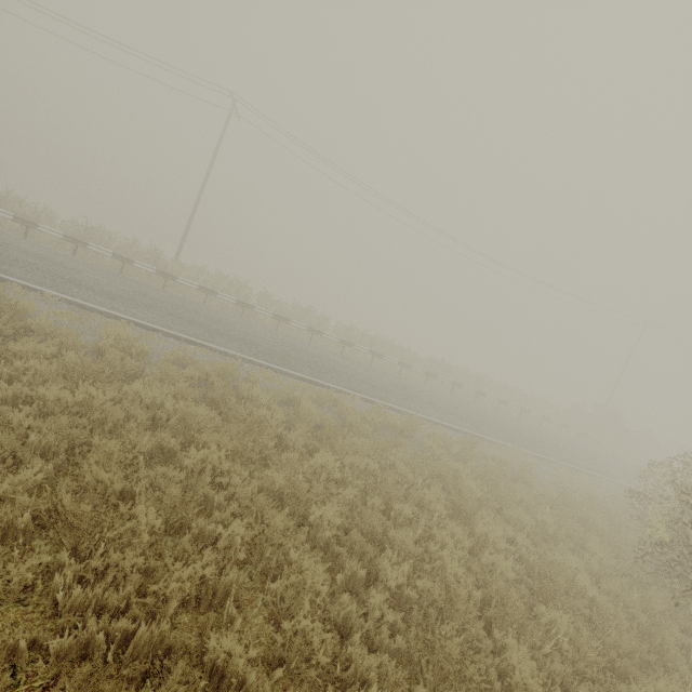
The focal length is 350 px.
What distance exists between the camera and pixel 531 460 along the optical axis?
1472 centimetres

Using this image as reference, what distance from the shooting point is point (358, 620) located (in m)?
3.73

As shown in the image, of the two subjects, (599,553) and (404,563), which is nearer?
(404,563)

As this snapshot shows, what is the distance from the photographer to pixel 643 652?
4.90 metres

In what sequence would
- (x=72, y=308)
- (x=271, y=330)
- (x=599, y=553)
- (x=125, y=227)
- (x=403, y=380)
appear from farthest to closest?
(x=125, y=227) > (x=403, y=380) > (x=271, y=330) > (x=72, y=308) > (x=599, y=553)

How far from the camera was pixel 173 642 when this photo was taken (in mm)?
2912

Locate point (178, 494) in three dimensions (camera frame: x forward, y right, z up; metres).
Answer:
(4.15, -2.00, -1.78)

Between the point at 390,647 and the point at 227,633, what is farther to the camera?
the point at 390,647

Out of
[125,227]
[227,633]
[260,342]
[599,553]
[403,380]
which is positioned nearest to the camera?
[227,633]

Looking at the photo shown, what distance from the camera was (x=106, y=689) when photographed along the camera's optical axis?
268 cm

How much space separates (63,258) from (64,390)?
40.8ft

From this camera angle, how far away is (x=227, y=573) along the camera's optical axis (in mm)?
3877

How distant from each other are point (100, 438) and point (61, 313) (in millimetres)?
6043

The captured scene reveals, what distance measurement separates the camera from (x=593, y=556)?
23.6 feet

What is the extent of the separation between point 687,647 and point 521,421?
18.7 metres

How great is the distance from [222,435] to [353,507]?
2519 mm

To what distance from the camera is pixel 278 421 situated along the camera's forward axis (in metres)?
8.03

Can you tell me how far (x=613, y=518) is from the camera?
10.5 meters

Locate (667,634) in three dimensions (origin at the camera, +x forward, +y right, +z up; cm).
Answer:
(529, 492, -440)

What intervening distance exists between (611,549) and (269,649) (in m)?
8.90

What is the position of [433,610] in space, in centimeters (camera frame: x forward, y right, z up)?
(422, 106, -322)

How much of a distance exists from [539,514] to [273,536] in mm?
7037

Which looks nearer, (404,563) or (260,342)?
(404,563)
